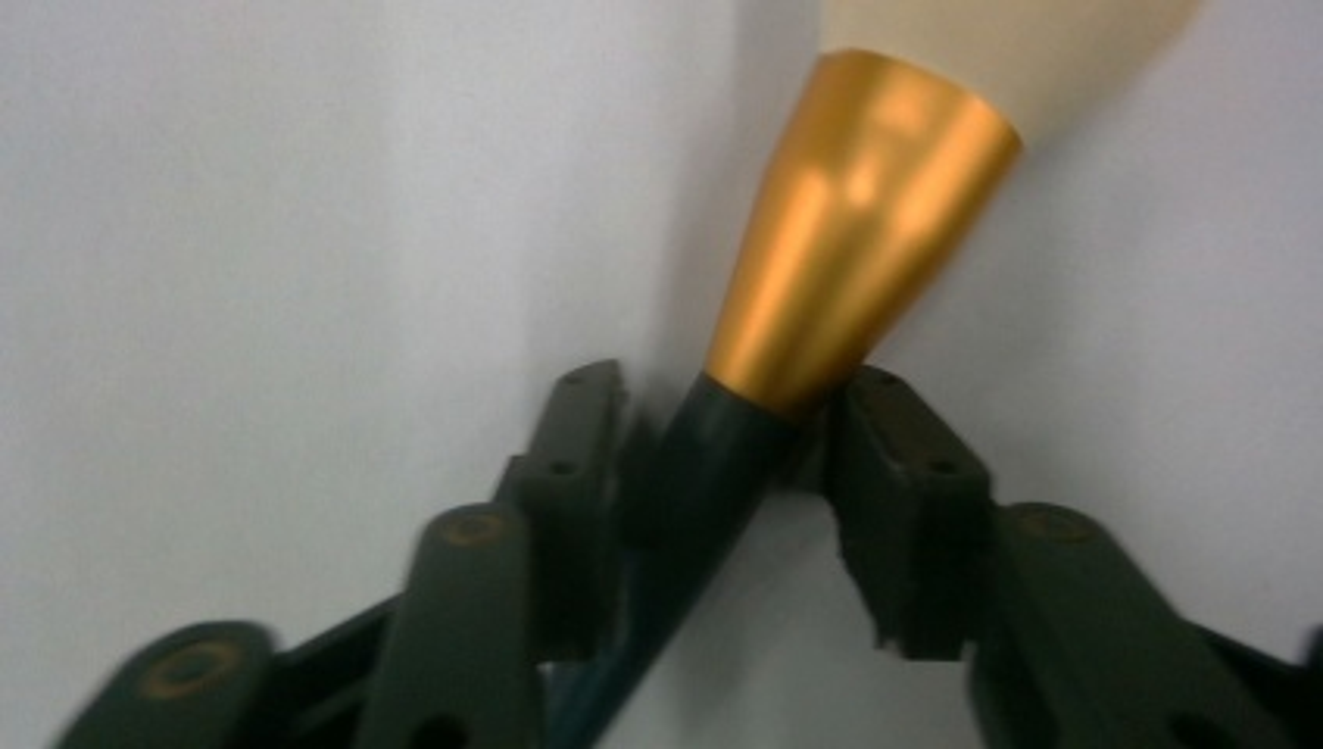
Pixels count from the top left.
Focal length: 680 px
To set a cup down as far from the copper ferrule as possible, which side of the image should it go on, right or left?
a) right
b) left
b
Suppose the left side of the image were blacked out. Would the copper ferrule be hidden?
a) no
b) yes
a
